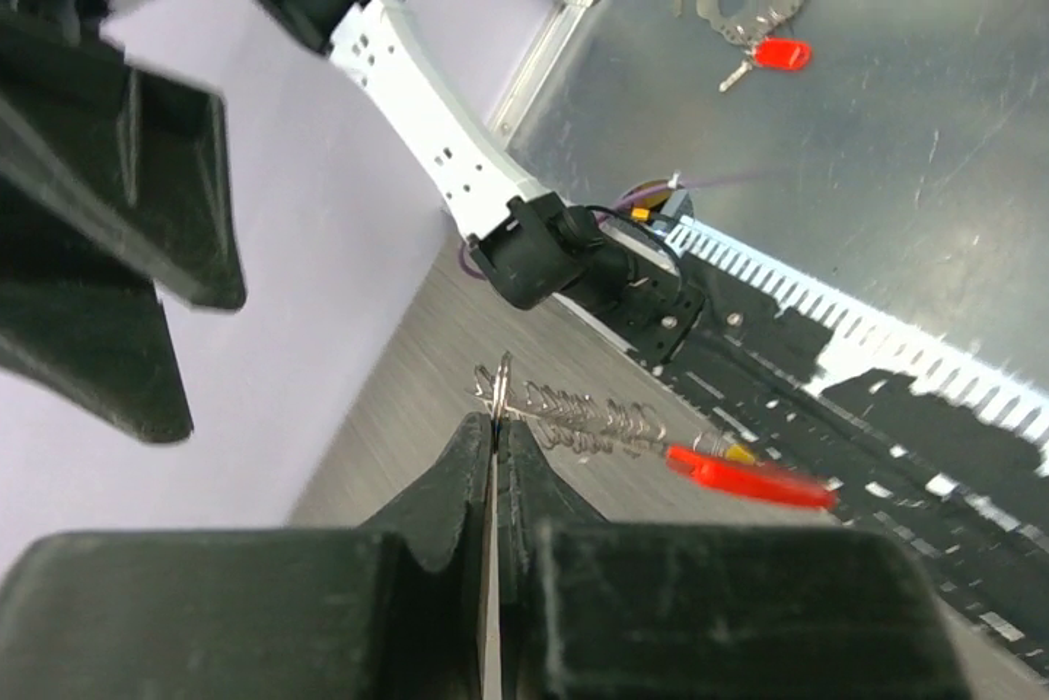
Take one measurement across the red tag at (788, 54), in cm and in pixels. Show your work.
Physical span ≈ 4.5 cm
Edge pixels: (755, 51), (810, 56)
Span in the image = √((810 - 755)² + (56 - 51)²) = 55 px
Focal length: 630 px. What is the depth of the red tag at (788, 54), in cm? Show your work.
Depth = focal length × physical span / span in the image = 630 × 4.5 / 55 = 51.5 cm
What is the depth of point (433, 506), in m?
0.091
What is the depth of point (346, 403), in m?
0.852
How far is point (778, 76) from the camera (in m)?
0.515
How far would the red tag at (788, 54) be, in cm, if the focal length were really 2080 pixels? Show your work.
Depth = focal length × physical span / span in the image = 2080 × 4.5 / 55 = 170.2 cm
